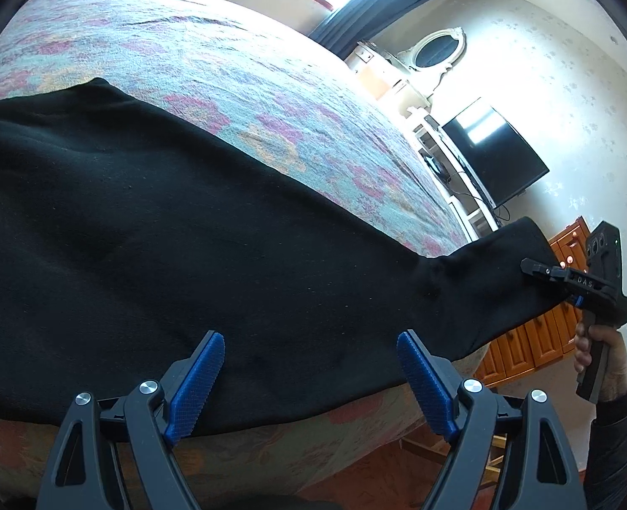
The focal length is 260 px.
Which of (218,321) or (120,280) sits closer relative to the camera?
(120,280)

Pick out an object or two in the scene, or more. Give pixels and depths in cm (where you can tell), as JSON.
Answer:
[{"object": "wooden cabinet", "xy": [533, 341]}, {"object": "TV", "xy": [495, 155], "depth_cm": 141.2}, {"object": "floral bedspread", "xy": [233, 67], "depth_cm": 33.0}]

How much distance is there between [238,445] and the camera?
0.105 m

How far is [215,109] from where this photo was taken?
0.779 ft

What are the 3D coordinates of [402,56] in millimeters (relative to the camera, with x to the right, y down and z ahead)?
(1033, -2292, 2201)

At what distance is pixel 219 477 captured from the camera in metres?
0.094

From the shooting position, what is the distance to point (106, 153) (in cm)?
11.9

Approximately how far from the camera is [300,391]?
132mm

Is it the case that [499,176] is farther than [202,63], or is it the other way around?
[499,176]

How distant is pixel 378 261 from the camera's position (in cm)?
24.5

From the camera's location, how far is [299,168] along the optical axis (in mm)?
276

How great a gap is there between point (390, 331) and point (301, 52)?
940 millimetres

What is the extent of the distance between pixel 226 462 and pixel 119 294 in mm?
103

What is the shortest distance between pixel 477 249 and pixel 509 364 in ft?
4.239

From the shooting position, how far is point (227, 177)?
0.574 ft

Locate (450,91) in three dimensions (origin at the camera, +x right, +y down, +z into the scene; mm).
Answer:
(1309, -1572, 1860)

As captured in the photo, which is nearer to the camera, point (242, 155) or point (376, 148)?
point (242, 155)

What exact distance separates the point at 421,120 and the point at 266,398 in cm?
231.7
